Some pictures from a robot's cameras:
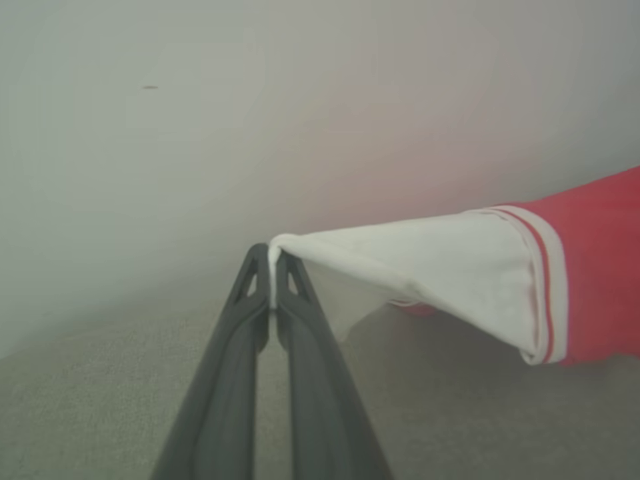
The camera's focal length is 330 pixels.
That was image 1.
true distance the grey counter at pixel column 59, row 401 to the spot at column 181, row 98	27.5 centimetres
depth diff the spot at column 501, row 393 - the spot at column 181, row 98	-9.0 centimetres
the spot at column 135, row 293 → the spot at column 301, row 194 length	24.6 centimetres
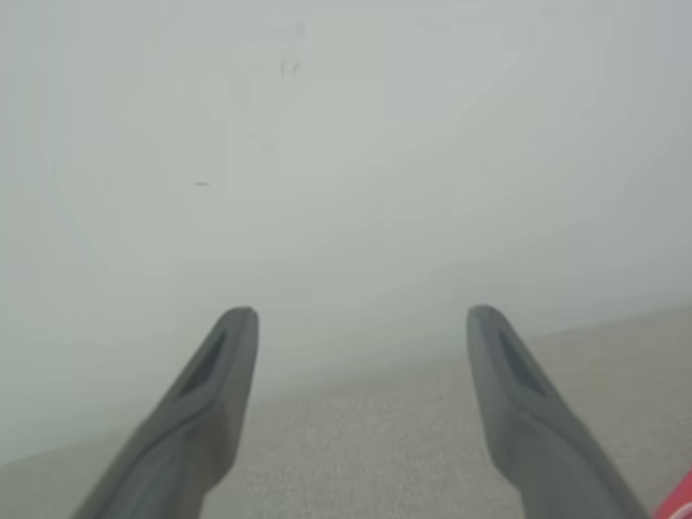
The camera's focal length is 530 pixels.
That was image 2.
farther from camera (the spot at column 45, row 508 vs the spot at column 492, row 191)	the spot at column 492, row 191
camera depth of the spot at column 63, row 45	48.3 centimetres
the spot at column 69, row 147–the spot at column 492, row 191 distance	41.5 centimetres
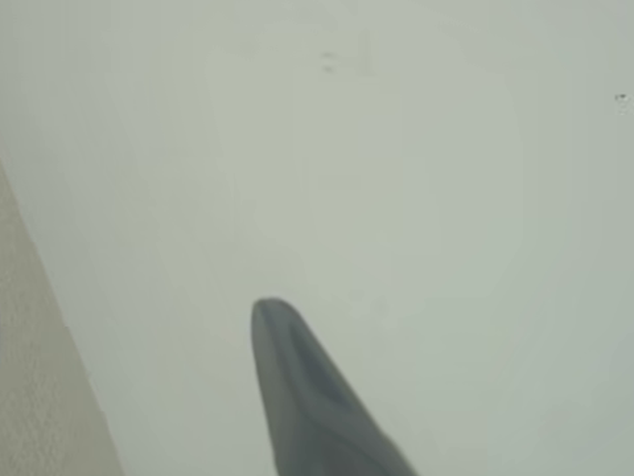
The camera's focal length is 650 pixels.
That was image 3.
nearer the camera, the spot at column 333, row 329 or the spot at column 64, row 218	the spot at column 64, row 218
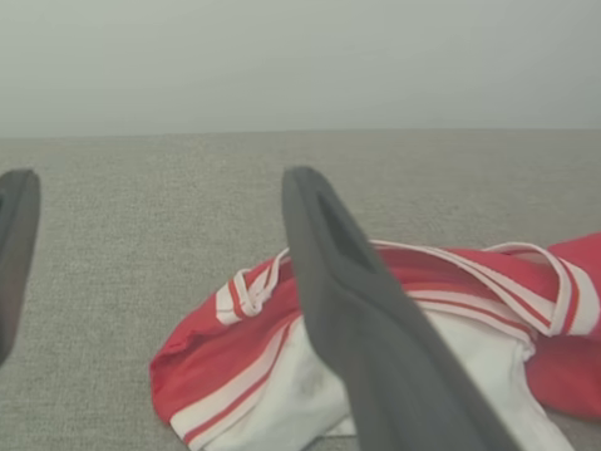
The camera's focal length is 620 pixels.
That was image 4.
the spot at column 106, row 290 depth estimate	31.3 centimetres
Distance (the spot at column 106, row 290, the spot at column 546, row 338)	20.2 centimetres
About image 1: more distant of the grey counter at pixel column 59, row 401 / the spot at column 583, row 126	the spot at column 583, row 126
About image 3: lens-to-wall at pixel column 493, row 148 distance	65.9 centimetres
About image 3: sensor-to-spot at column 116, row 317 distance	65.3 centimetres
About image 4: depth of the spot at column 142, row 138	48.2 centimetres
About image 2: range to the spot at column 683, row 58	53.3 centimetres
